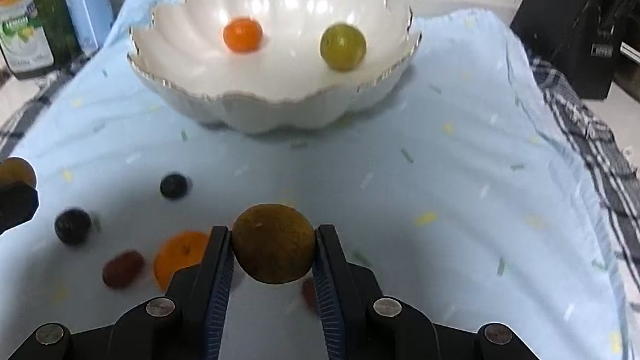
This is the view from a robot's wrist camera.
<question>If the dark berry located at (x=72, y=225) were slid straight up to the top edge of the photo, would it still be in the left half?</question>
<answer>yes</answer>
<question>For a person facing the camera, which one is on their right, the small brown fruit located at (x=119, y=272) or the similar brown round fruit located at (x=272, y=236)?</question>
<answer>the small brown fruit</answer>
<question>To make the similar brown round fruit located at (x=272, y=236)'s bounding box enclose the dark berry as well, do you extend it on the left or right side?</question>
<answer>left</answer>
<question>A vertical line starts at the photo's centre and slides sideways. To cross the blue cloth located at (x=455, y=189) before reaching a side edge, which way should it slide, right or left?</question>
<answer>right</answer>
